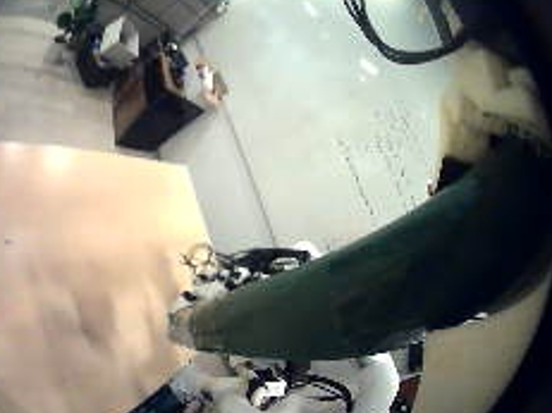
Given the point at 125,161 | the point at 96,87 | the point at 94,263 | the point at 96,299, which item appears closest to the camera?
the point at 96,299

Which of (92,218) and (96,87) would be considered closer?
(92,218)

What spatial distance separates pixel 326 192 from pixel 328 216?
142 mm

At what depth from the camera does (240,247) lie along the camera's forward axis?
1242 mm

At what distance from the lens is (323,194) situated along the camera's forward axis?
3.521ft

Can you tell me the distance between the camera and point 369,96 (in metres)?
0.954

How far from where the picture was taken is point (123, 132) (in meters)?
1.008

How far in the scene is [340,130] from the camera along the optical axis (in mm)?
1024

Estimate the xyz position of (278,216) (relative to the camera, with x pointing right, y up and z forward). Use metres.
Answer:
(0.017, -0.061, 1.157)

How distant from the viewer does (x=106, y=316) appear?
0.264 metres

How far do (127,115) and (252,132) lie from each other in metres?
1.005

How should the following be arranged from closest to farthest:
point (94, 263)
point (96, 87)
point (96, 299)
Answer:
point (96, 299) → point (94, 263) → point (96, 87)

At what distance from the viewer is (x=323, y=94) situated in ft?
3.396

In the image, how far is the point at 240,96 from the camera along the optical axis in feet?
3.918

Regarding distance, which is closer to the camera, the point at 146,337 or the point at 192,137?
the point at 146,337

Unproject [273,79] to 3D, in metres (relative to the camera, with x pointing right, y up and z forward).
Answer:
(0.018, 0.902, 1.119)

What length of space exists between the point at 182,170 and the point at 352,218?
0.957 m

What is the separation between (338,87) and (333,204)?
0.745 m

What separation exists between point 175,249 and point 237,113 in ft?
3.491

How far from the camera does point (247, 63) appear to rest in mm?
1163

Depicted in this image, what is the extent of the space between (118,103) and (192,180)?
1.023m

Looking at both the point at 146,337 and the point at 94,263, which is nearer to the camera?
the point at 94,263

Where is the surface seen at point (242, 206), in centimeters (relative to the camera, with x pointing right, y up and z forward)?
(-22.9, 0.0, 122.4)
